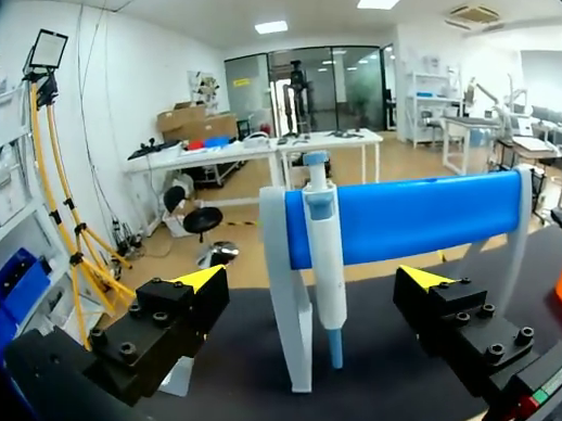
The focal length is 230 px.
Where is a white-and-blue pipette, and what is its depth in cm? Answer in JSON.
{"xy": [328, 260], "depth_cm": 16.0}
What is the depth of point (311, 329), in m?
0.32
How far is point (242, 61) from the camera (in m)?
5.07
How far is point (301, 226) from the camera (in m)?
0.19
